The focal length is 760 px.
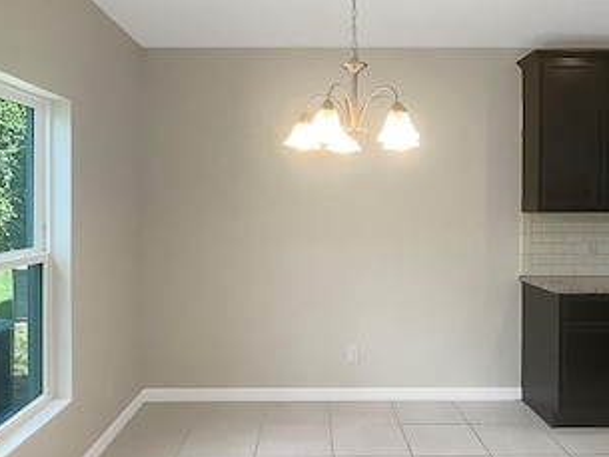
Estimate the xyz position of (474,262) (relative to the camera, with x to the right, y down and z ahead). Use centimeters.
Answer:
(121, 25, 543)

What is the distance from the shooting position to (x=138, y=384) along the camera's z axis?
5.31 m

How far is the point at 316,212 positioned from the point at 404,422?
1.61 meters

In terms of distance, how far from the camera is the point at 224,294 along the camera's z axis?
215 inches

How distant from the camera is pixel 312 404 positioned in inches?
211

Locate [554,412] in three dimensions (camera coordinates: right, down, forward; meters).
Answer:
(1.56, 1.15, 4.65)

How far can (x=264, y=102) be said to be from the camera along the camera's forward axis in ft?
18.0

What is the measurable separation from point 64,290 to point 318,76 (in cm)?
250

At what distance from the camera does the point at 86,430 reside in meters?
4.03

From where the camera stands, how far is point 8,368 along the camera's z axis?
3319 millimetres

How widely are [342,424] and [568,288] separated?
1658 mm

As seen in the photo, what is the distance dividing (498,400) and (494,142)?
1.83 meters

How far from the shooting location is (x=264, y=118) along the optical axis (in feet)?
18.0

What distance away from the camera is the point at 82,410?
13.0ft

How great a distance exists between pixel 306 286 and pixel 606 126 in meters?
2.26

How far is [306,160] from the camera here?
550 cm

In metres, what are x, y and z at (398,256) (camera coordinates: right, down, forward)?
(0.67, 0.21, 5.45)

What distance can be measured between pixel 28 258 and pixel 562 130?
3420 millimetres
